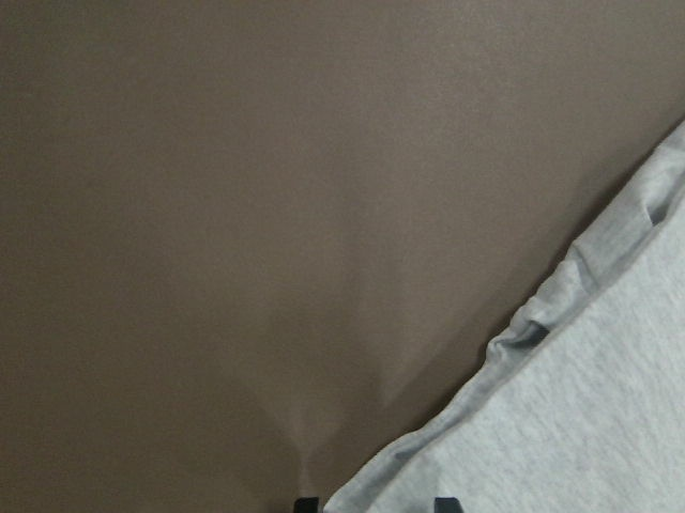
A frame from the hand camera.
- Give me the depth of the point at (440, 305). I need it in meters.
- 0.176 m.
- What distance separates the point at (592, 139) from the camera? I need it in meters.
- 0.198 m.
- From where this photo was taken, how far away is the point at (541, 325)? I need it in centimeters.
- 17.9 cm.
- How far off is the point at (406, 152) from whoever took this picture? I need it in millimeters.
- 176 mm.
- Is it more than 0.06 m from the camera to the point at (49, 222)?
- Yes.
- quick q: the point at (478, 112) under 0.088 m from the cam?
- No.
